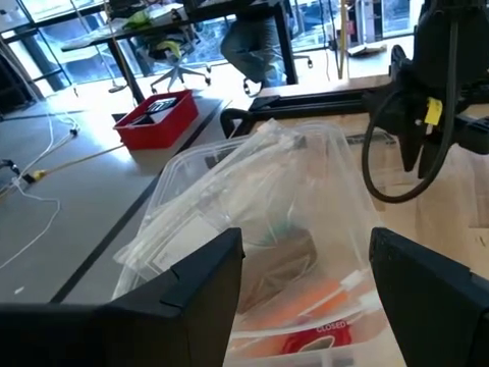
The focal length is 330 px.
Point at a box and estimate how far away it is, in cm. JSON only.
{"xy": [157, 136], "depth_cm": 251.6}
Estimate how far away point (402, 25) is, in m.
3.154
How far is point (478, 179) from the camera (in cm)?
43.9
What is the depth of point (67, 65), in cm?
413.3
